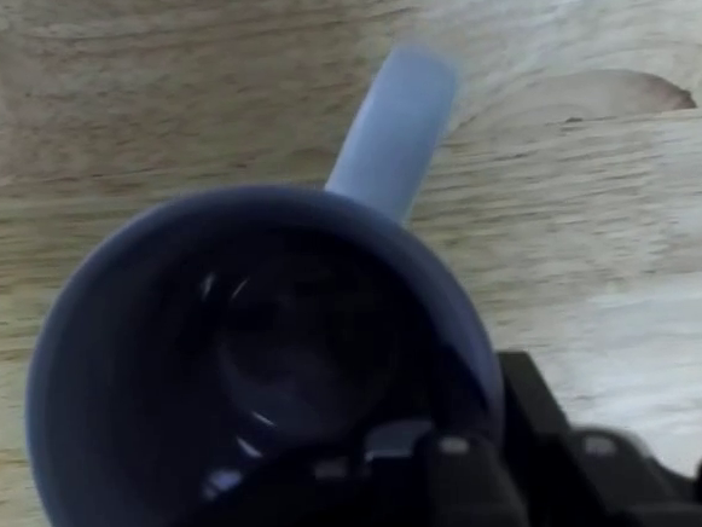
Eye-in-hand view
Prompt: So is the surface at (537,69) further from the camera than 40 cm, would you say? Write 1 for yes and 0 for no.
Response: 0

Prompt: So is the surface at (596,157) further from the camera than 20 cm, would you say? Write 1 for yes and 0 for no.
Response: 1

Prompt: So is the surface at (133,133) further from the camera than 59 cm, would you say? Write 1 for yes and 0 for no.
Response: 0

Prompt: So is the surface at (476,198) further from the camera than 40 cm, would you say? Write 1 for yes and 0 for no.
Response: 0

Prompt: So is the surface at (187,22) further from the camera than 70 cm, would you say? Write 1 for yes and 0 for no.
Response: 0

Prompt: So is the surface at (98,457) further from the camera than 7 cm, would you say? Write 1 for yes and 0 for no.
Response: 1

